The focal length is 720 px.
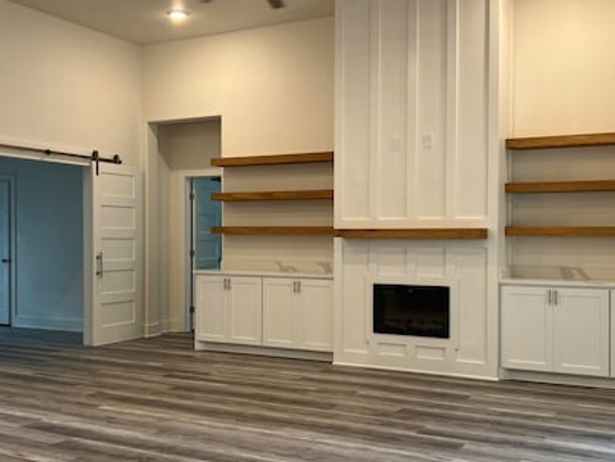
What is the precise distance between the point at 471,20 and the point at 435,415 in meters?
3.50

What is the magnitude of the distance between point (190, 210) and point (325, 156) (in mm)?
2523

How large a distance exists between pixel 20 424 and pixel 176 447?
48.9 inches

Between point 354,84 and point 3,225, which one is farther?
point 3,225

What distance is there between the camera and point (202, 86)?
8577 millimetres

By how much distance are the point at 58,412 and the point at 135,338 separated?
12.0 ft

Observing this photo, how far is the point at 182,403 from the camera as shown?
5315 millimetres

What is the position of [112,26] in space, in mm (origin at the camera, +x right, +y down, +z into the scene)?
(-2229, -2333, 8145)

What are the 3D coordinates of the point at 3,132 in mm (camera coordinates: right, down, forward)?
(-3073, -999, 7170)

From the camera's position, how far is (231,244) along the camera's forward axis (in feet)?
27.4

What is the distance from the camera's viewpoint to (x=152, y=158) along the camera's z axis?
8999mm

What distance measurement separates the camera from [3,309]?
10.2m

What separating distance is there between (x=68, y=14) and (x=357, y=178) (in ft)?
12.0

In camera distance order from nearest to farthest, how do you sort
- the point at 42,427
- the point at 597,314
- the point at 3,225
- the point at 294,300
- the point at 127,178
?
the point at 42,427, the point at 597,314, the point at 294,300, the point at 127,178, the point at 3,225

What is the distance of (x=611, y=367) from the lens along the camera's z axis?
5.88 metres

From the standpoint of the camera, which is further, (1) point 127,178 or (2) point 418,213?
(1) point 127,178

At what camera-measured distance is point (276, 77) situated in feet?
26.7

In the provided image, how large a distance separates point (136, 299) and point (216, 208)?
1.70m

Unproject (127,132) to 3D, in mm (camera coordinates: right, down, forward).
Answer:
(-2211, -1213, 8759)

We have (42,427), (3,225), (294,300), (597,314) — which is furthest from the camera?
(3,225)

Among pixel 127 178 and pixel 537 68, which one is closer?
pixel 537 68

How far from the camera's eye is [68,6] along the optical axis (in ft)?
24.5

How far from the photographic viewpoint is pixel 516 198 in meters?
6.71
